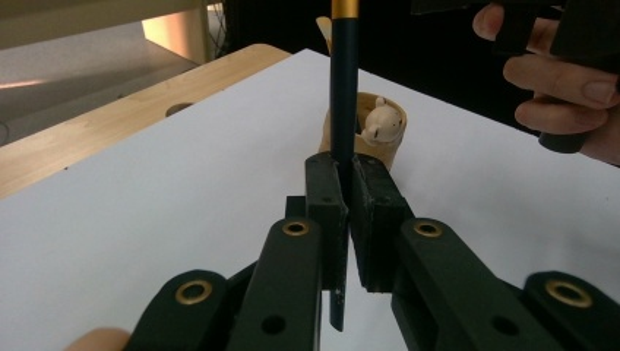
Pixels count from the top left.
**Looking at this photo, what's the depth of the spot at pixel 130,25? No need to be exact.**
210 centimeters

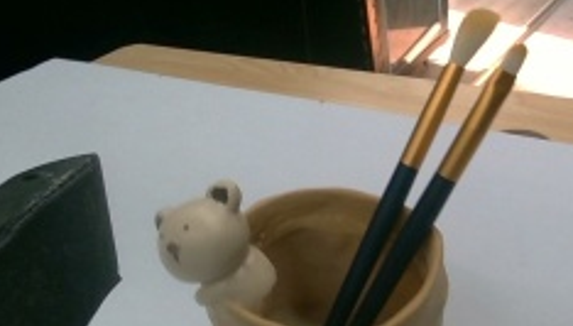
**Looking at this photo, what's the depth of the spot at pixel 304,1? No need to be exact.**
148 centimeters

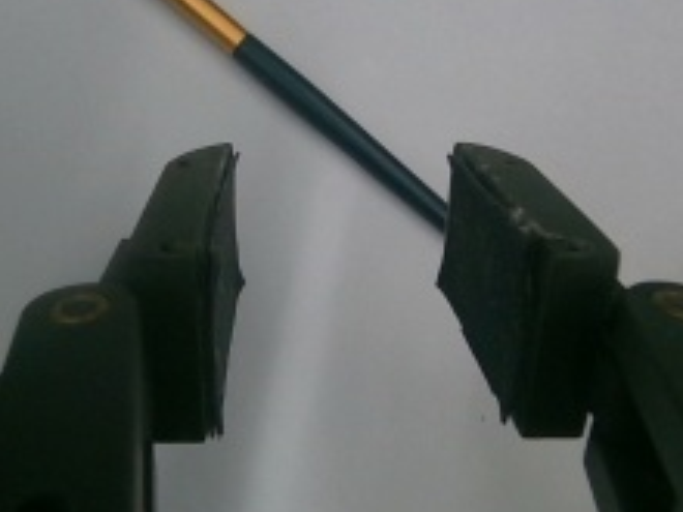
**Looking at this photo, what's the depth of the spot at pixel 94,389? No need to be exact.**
6 centimeters

